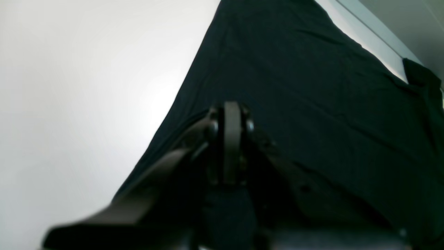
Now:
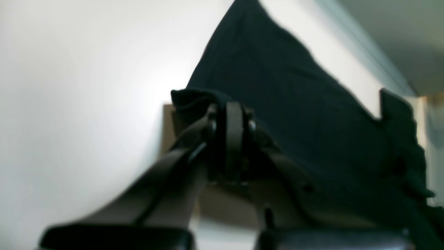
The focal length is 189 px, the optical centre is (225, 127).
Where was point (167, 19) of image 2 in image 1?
[148, 42]
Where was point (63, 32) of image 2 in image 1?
[22, 71]
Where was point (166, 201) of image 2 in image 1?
on the gripper
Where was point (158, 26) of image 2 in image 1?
[137, 52]
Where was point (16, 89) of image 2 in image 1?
out of view
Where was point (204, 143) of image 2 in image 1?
on the gripper
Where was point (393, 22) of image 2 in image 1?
[414, 18]
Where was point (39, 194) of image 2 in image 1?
out of view
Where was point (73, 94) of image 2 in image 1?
[29, 146]
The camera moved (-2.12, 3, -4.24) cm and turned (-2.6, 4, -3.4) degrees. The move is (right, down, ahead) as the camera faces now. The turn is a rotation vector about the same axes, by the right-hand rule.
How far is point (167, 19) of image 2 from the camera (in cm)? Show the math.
Same point in image 1: (148, 42)
Lens distortion: small
With the camera's turn undone = (148, 42) rotated by (2.6, -4, 3.4) degrees = (136, 23)
Disparity in x = 136 − 167 = -31 px
Pixels from centre = 136 − 225 = -89 px
Depth = (focal length × move right − pixels from centre × move ahead) ÷ disparity = (189 × (-2.12) − (-89) × (-4.24)) ÷ (-31) = (-400.68 − 377.36) ÷ (-31) = -778.04 ÷ (-31) = 25.1 cm
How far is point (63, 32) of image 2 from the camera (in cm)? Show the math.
Same point in image 1: (22, 71)
Lens distortion: too large to triangulate
Depth by eye ≈ 19.0 cm
